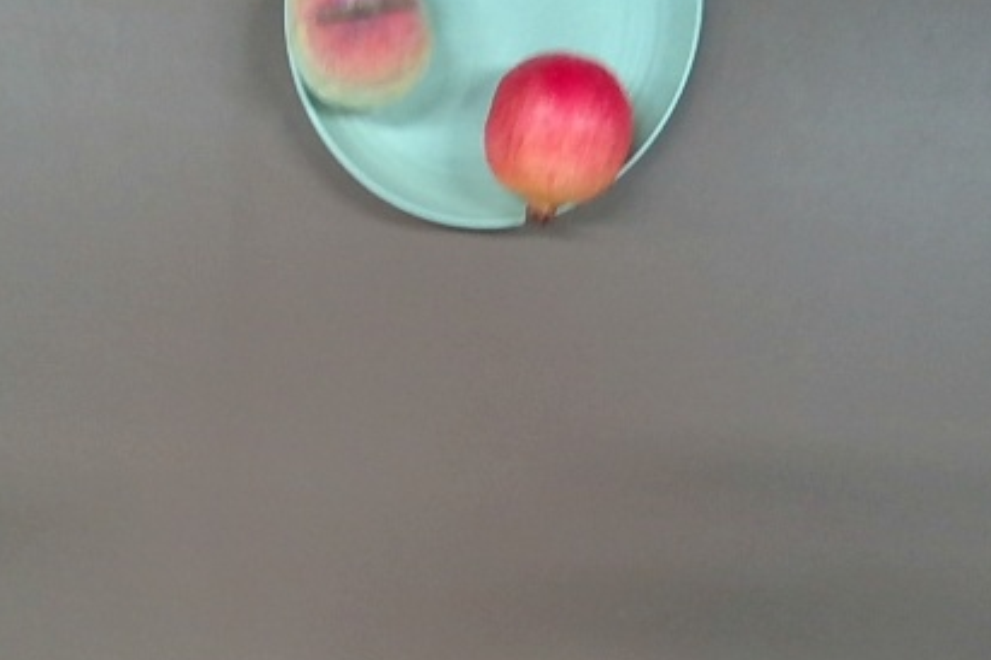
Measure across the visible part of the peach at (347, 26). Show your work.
Actual size ≈ 7.3 cm
Opposite edges: (290, 42), (423, 7)
Apparent size = √((423 − 290)² + (42 − 7)²) = 138 px
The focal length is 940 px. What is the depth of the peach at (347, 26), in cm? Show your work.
Distance = focal length × actual size ÷ apparent size = 940 × 7.3 ÷ 138 = 49.7 cm
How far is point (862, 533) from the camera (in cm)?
60.3
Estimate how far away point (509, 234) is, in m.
0.56
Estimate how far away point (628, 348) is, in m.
0.58
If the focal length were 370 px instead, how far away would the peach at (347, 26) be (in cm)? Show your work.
Distance = focal length × actual size ÷ apparent size = 370 × 7.3 ÷ 138 = 19.6 cm
